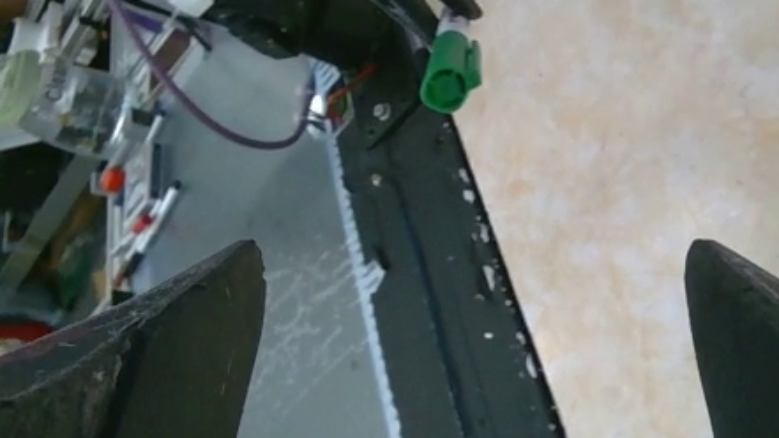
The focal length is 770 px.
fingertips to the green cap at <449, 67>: 5.7 centimetres
